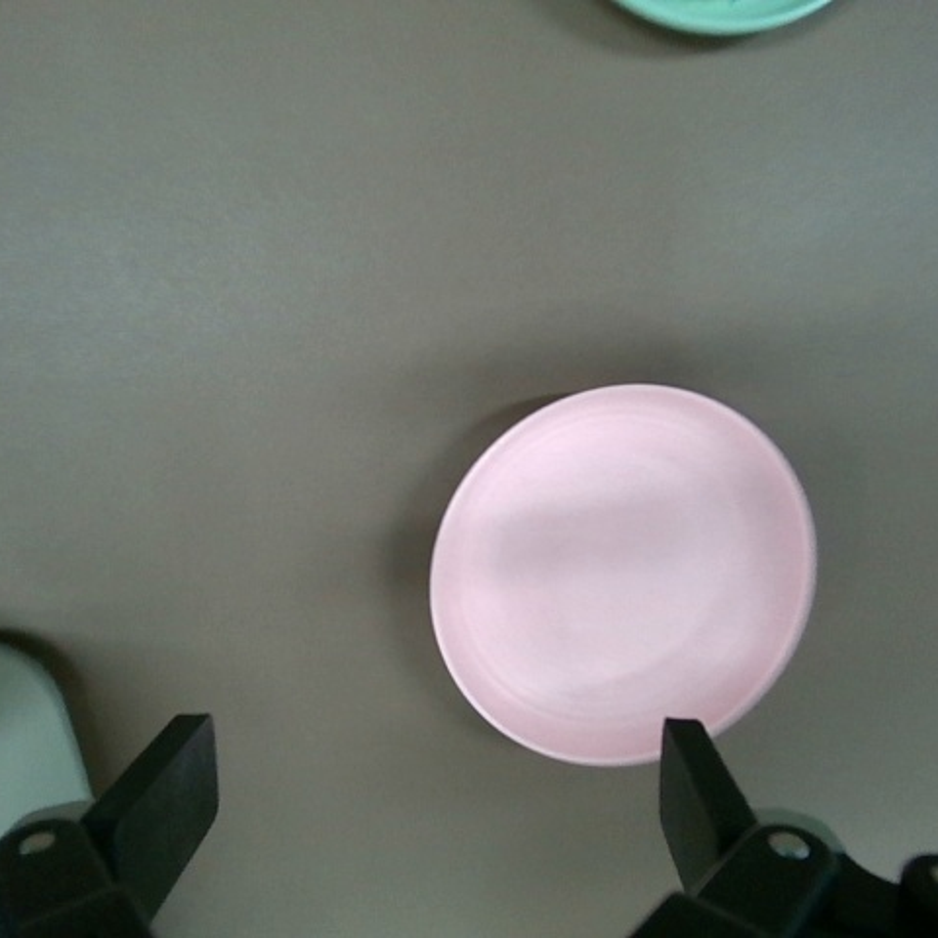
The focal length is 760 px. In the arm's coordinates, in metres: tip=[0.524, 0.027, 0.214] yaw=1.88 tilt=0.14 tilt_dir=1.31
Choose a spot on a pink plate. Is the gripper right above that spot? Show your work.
Pink plate: at (626, 571)
Spot straight below the gripper: (413, 528)
Gap right in the picture ≈ 0.112 m
Gap up in the picture ≈ -0.028 m
Picture right, in the arm's axes = (cos(yaw), sin(yaw)) = (cos(1.88), sin(1.88)) = (-0.304, 0.953)
Picture up, in the arm's axes = (-sin(yaw), cos(yaw)) = (-0.953, -0.304)
Move = gap right · picture right + gap up · picture up = 0.112 · (-0.304, 0.953) + (-0.028) · (-0.953, -0.304) = (-0.007, 0.115) m
Goal = tip + move = (0.524, 0.027) + (-0.007, 0.115) = (0.517, 0.142) m
Length of the move = √((-0.007)² + 0.115²) = 0.115 m
Lined up (within 0.02 m)? 0.115 ≥ 0.02, so no
